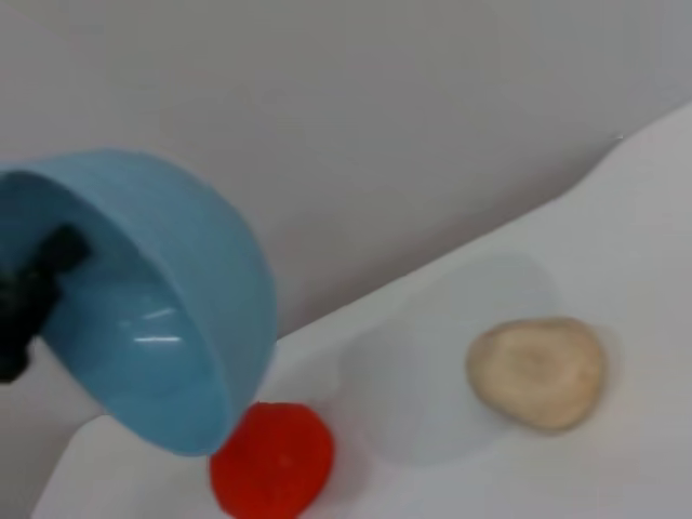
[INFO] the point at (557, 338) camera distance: 13.7 inches.
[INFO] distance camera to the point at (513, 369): 13.8 inches.
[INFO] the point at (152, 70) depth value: 17.2 inches.
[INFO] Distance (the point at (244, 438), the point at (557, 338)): 8.2 inches.
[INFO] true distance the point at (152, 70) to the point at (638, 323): 13.2 inches.
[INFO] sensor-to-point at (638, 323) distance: 13.2 inches.
